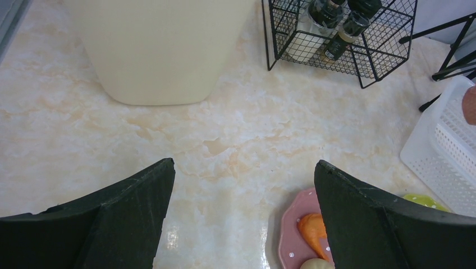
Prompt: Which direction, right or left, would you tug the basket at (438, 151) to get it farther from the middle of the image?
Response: Right

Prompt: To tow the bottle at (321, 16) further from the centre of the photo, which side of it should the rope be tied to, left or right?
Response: Right

